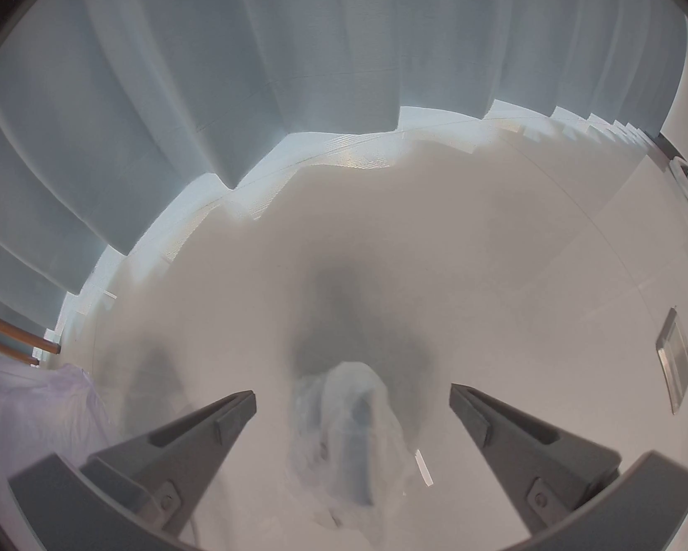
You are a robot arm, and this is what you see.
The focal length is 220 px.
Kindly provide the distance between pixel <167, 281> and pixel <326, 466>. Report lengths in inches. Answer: 12.5
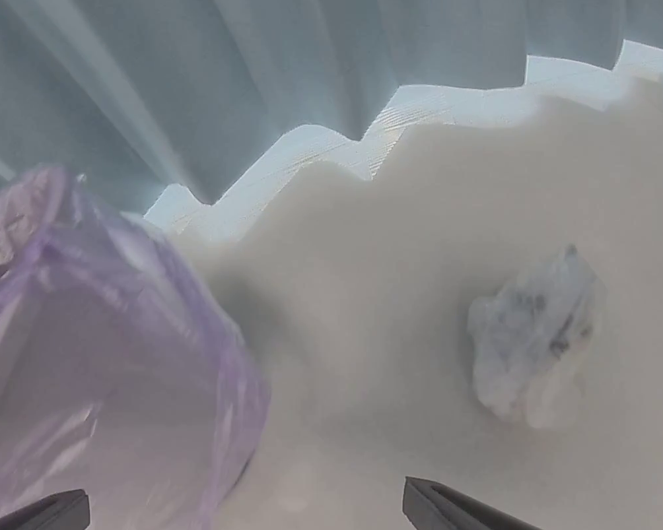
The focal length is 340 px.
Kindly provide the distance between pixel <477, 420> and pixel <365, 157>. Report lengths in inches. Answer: 13.6
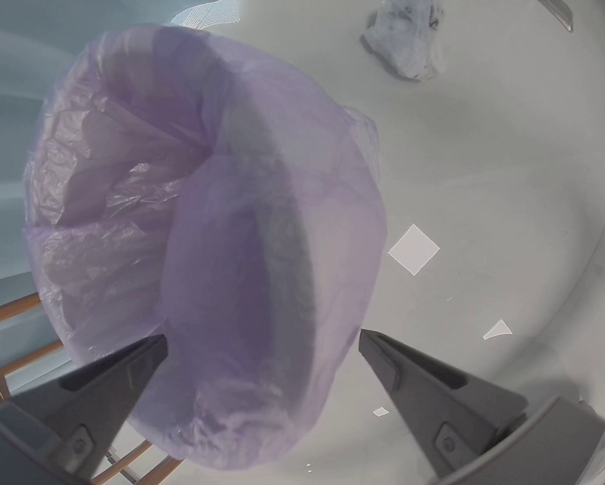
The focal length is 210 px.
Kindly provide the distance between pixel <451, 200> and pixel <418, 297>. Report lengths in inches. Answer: 5.2
